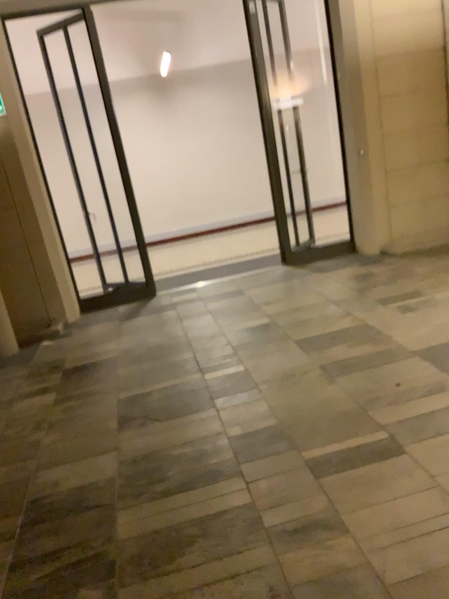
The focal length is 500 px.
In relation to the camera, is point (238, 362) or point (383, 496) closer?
point (383, 496)

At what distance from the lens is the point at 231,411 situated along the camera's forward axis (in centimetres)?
297

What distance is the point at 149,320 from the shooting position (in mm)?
4902

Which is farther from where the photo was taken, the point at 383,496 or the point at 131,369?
the point at 131,369

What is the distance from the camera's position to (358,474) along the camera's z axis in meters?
2.23

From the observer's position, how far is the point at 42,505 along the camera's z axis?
242 cm

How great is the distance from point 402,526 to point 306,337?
2018mm

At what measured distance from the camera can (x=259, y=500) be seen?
7.15 ft

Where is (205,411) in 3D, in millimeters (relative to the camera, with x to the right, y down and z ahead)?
(-106, 717, 3025)

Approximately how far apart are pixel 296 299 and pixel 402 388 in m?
1.96

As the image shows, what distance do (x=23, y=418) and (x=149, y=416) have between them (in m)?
0.93

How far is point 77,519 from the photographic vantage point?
228cm

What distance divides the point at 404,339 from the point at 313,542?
1.93 m

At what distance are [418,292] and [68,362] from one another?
3055 millimetres

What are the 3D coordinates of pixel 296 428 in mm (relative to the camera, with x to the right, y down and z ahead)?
(392, 720, 2672)

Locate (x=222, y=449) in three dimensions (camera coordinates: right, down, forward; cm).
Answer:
(-1, 81, 261)

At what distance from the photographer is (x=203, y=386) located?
3367mm

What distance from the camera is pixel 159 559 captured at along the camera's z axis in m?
1.97

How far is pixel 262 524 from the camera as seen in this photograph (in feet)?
6.71

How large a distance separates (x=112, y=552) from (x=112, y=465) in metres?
0.62
